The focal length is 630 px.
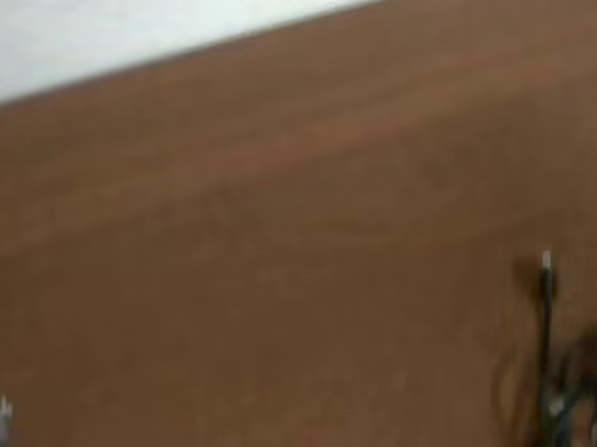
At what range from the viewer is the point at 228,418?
0.372m

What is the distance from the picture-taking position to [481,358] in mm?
383

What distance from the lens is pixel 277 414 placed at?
371 millimetres

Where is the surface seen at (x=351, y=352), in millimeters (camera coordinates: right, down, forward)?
(32, 80, 389)

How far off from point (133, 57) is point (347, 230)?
0.249 meters

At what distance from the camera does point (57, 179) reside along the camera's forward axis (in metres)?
0.478

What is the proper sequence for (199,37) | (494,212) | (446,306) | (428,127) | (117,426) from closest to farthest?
(117,426)
(446,306)
(494,212)
(428,127)
(199,37)

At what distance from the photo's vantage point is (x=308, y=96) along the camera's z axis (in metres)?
0.511

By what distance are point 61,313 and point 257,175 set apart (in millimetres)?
166

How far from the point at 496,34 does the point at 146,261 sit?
349mm

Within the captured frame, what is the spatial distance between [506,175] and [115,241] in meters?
0.284

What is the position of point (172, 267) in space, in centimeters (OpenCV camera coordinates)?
(-8.6, 3.0, 43.0)

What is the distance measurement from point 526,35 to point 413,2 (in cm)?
10.4

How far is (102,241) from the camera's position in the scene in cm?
44.5

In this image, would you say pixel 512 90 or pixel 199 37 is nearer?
pixel 512 90

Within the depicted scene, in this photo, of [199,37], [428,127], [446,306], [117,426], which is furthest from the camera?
[199,37]

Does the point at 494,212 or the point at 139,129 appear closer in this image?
the point at 494,212

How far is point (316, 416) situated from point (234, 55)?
1.038 ft

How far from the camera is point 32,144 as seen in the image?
0.499 metres

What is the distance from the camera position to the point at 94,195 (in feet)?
1.534

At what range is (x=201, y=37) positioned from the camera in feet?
1.796

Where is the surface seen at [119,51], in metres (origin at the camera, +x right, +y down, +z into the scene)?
(-0.150, -0.144, 0.532)

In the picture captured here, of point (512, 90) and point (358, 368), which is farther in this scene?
point (512, 90)
